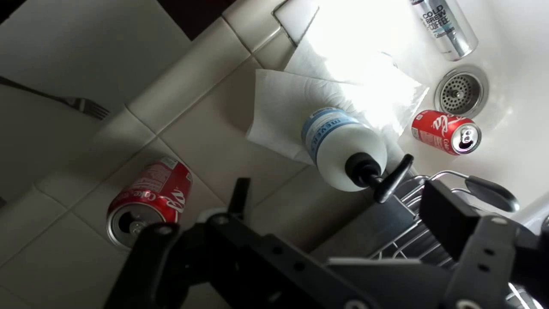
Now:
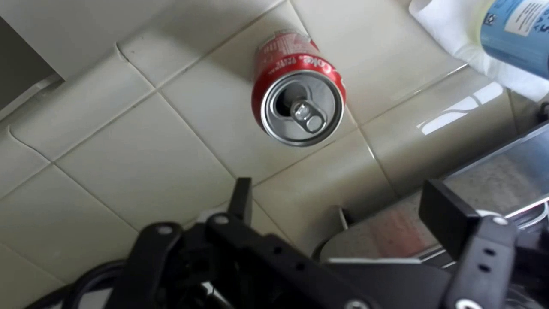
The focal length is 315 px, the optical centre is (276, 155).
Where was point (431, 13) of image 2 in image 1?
[255, 139]
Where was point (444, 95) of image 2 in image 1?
[298, 187]
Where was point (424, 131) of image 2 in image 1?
[293, 216]
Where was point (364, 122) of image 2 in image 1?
hidden
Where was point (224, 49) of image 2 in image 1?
[117, 176]
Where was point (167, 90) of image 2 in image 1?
[77, 208]
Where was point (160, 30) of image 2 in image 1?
[66, 168]
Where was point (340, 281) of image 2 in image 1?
on the gripper
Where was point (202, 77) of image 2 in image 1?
[103, 196]
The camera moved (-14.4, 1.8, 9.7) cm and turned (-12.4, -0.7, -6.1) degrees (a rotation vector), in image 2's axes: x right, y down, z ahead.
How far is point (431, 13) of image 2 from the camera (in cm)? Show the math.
Match in image 1: (255, 139)
Lens distortion: small
Corrected for the turn = (255, 139) rotated by (12.4, 0.7, 6.1) degrees = (264, 67)
Shift in x = 264 - 431 = -167 px
Pixels from centre = 264 - 276 = -12 px
Depth = (focal length * move right - pixels from centre * move ahead) / shift = (315 * (-14.4) - (-12) * 9.7) / (-167) = (-4536 - (-116.4)) / (-167) = -4419.6 / (-167) = 26.5 cm
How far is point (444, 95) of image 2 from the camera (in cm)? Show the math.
Match in image 1: (298, 187)
Lens distortion: small
Corrected for the turn = (298, 187) rotated by (12.4, 0.7, 6.1) degrees = (302, 121)
Shift in x = 302 - 444 = -142 px
Pixels from centre = 302 - 276 = 26 px
Depth = (focal length * move right - pixels from centre * move ahead) / shift = (315 * (-14.4) - 26 * 9.7) / (-142) = (-4536 - 252.2) / (-142) = -4788.2 / (-142) = 33.7 cm
